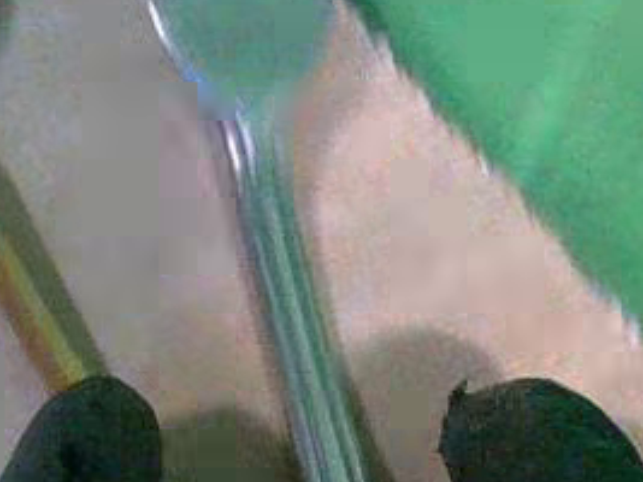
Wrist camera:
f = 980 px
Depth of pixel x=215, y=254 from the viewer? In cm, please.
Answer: The camera is 13 centimetres from pixel x=215, y=254.
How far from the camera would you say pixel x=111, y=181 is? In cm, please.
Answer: The depth is 13 centimetres.
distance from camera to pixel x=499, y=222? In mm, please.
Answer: The depth is 136 millimetres.
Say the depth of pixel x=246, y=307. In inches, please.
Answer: Its depth is about 5 inches.
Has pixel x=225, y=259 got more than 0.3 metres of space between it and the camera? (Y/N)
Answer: N
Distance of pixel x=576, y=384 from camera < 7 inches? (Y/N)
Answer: Y
